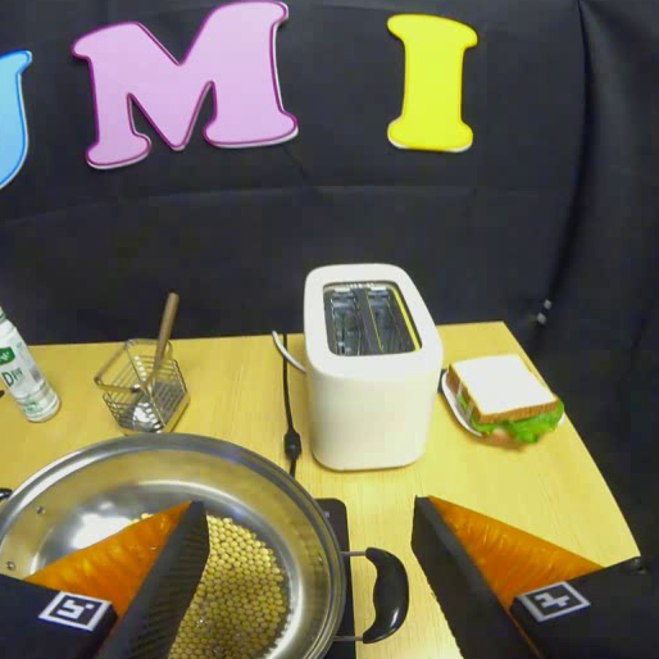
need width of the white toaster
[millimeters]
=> Close to 118 millimeters.
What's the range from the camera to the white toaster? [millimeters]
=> 373 millimeters.
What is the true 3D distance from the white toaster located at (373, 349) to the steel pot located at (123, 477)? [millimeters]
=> Estimated: 260 millimeters.
